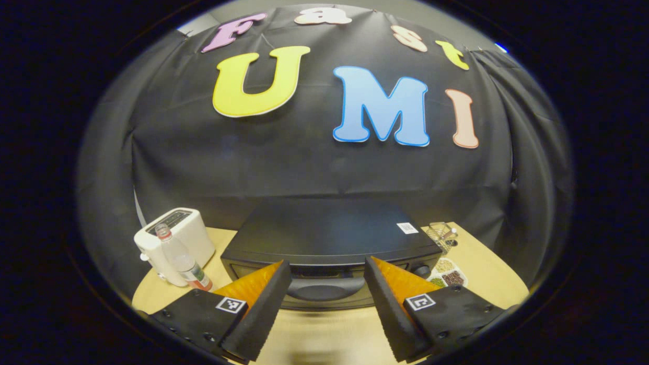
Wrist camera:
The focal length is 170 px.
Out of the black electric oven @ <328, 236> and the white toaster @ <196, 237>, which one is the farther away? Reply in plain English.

Between the black electric oven @ <328, 236> and the white toaster @ <196, 237>, the greater distance from the camera belongs to the white toaster.

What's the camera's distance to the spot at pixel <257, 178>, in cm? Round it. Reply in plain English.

From the viewpoint of this photo, the spot at pixel <257, 178> is 49 centimetres away.

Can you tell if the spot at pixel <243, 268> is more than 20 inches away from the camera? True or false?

False.

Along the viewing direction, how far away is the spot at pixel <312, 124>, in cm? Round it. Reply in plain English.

The spot at pixel <312, 124> lies at roughly 45 centimetres from the camera.

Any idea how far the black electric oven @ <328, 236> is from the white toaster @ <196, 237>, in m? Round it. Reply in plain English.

The segment joining the black electric oven @ <328, 236> and the white toaster @ <196, 237> has a length of 0.36 metres.

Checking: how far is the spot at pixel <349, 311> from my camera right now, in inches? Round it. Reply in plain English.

The range from the camera to the spot at pixel <349, 311> is 9 inches.

